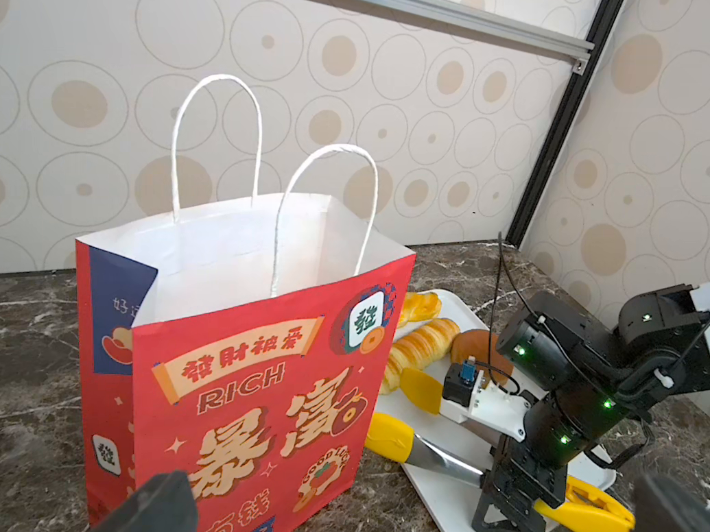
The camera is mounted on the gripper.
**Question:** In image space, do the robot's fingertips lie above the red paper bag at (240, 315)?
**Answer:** No

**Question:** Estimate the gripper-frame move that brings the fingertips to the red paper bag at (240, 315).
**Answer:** Left 0.099 m, down 0.073 m, forward 0.156 m

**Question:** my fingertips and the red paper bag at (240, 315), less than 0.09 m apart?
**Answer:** No

